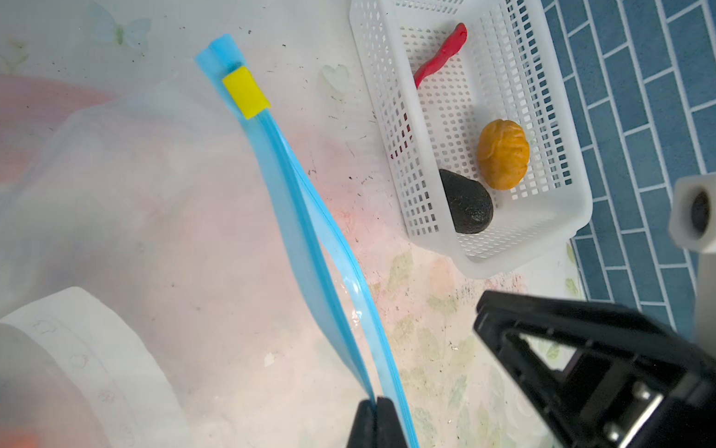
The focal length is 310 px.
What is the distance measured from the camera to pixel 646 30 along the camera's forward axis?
45.7 centimetres

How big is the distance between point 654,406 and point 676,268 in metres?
0.564

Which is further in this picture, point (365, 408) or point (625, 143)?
point (625, 143)

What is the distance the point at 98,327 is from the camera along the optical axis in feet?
0.772

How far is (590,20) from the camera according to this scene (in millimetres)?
514

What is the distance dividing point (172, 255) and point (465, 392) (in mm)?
356

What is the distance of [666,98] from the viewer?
0.453 m

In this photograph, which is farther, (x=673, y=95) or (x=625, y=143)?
(x=625, y=143)

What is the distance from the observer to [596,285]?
1.928 ft

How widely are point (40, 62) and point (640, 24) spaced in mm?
721

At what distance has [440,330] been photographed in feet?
1.233

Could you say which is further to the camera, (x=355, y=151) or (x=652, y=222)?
(x=652, y=222)

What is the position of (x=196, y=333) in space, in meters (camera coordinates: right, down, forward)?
(-0.132, 0.085, 0.262)

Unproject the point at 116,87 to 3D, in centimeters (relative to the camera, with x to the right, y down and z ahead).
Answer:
(-19.4, -10.2, 26.5)

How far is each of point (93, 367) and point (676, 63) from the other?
75.7cm

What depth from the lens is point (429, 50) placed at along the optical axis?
431 millimetres

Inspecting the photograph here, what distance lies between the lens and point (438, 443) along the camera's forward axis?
0.351 metres

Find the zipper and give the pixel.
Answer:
[307, 228]

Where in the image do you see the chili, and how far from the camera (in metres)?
[441,57], 0.406 metres
